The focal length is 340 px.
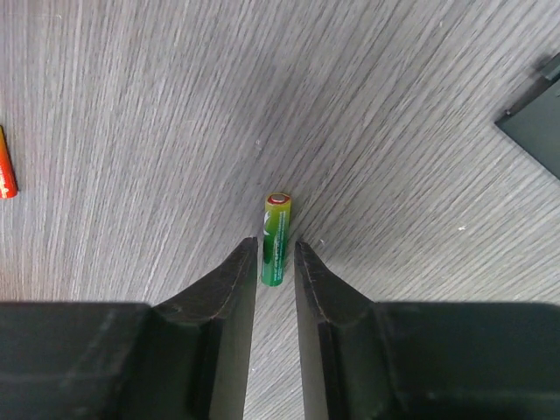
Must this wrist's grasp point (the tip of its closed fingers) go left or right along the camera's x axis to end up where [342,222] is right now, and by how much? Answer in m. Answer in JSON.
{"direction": "right", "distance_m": 0.027}

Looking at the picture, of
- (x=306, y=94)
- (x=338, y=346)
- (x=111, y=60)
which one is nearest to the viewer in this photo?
(x=338, y=346)

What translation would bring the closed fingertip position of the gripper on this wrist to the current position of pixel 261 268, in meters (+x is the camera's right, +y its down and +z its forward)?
(-0.007, 0.010, 0.015)

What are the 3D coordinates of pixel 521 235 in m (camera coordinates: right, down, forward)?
(0.082, 0.009, 0.116)

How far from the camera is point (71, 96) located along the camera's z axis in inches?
6.19

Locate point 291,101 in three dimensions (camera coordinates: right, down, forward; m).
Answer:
(0.004, -0.039, 0.123)

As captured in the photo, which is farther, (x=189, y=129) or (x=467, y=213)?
(x=189, y=129)

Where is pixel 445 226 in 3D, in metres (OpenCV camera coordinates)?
(0.060, 0.006, 0.124)

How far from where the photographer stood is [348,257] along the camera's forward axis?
0.473 feet

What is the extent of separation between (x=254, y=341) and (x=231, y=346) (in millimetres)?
113

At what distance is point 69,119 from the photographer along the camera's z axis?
0.538ft

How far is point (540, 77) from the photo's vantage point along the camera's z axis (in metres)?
0.10

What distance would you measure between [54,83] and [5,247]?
0.489 ft

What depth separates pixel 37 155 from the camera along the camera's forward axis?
184mm

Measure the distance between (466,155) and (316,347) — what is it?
80 millimetres

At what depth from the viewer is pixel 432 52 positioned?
3.99 inches

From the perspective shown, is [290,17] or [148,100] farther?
[148,100]

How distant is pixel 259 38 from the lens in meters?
0.12

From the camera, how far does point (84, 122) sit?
16.1 cm

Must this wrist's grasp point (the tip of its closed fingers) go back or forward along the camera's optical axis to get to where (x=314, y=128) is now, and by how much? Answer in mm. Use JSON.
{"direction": "back", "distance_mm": 25}

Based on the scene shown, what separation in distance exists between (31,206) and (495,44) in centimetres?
24.4

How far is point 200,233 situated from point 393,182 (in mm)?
94

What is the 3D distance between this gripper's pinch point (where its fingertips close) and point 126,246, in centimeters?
9.5

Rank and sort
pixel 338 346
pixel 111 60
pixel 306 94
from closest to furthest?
pixel 338 346
pixel 306 94
pixel 111 60

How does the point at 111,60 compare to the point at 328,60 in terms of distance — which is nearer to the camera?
the point at 328,60

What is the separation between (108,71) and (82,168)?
0.189 ft

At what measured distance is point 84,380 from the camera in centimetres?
3.0
